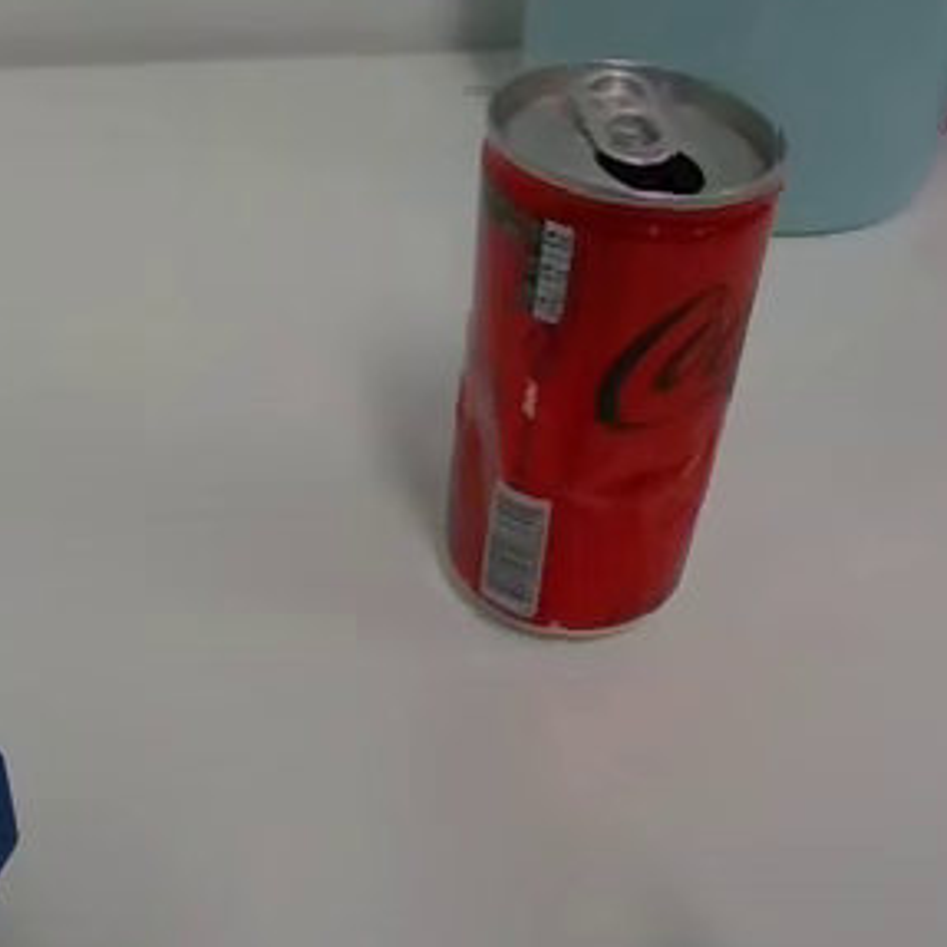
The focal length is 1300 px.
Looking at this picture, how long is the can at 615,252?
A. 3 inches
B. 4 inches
B
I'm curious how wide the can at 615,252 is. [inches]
2 inches.
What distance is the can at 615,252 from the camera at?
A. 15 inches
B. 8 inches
B
